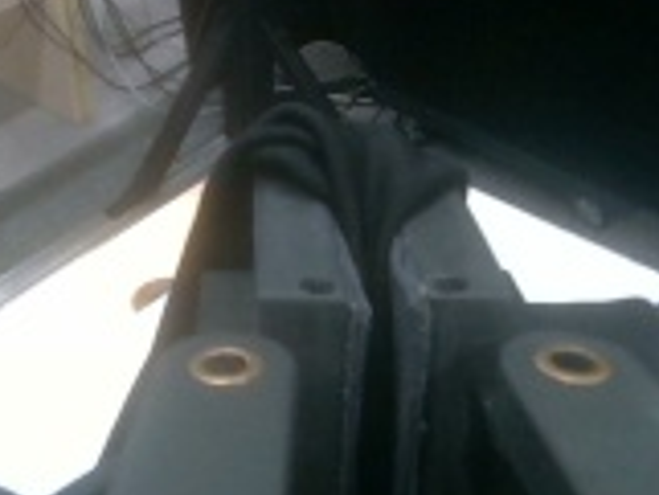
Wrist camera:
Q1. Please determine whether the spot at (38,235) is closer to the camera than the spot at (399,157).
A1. Nope

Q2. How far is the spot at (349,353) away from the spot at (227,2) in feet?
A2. 5.4 feet

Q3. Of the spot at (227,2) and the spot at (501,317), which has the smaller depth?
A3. The spot at (501,317)

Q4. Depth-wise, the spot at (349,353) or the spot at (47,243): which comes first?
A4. The spot at (349,353)

